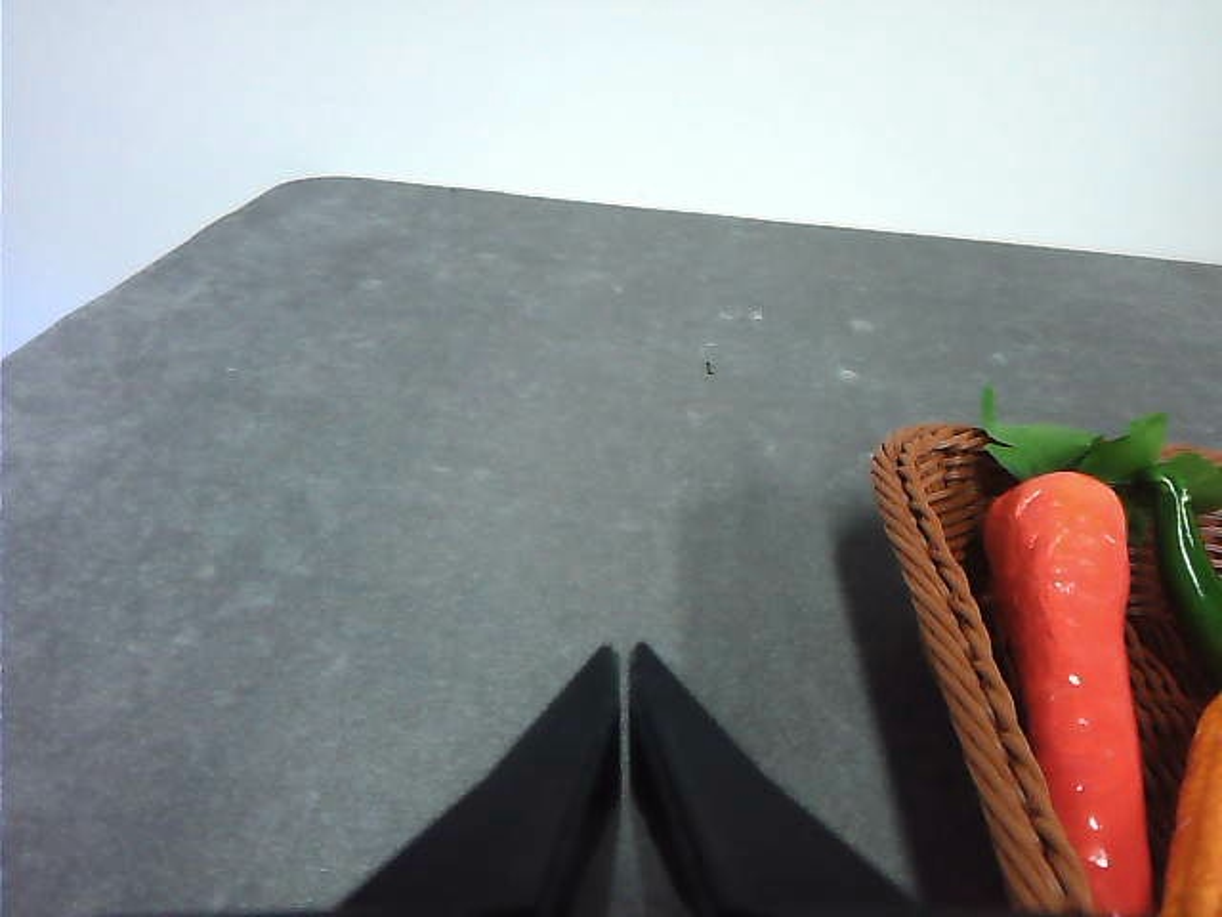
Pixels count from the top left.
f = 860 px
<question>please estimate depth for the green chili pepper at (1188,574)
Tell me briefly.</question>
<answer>The green chili pepper at (1188,574) lies at roughly 28.1 cm from the camera.</answer>
